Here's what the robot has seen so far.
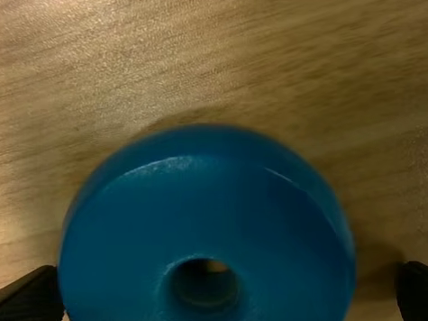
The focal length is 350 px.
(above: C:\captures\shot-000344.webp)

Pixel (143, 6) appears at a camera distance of 7.5 centimeters.
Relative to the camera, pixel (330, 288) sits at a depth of 7.3 centimeters.
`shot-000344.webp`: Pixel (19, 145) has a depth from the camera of 8.6 centimeters.
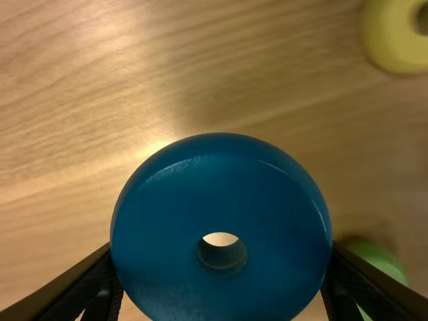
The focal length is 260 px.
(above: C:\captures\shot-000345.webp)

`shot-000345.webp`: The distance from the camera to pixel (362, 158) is 15.9 centimeters.
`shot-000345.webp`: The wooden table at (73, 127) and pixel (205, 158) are 12.6 centimeters apart.
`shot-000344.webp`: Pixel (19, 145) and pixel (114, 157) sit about 2.7 centimeters from each other.
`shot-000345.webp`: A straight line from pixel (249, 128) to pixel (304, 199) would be 9.1 centimeters long.
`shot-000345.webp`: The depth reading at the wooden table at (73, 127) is 15.8 centimeters.
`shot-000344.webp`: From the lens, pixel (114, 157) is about 7.6 centimeters away.
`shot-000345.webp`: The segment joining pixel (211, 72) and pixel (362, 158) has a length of 10.5 centimeters.
